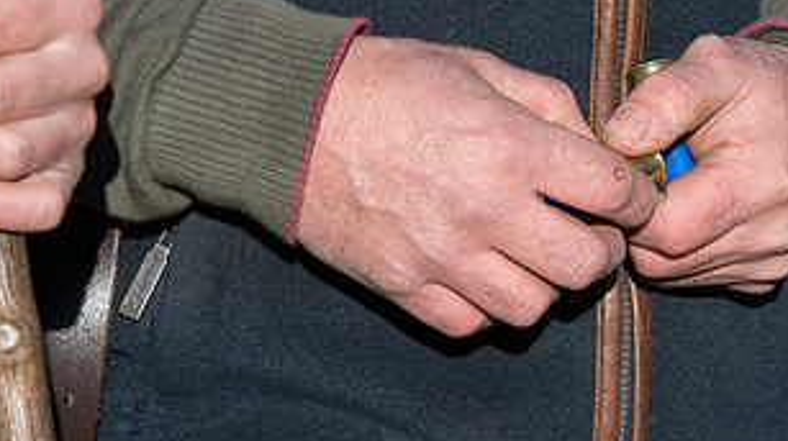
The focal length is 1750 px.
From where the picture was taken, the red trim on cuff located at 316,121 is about 68.6 centimeters away.
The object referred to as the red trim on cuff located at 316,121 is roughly 9.3 centimeters long.
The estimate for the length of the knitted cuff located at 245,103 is 8.4 centimeters.
